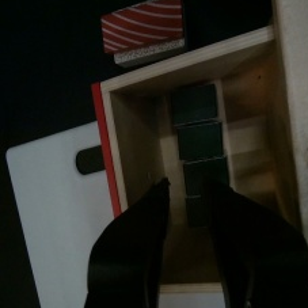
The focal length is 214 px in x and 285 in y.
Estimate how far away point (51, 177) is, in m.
0.260
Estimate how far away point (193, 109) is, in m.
0.176
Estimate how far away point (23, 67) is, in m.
0.254
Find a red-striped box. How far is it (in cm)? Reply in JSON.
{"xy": [141, 22], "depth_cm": 19.0}
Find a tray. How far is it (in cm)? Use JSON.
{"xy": [258, 137], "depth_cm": 20.4}
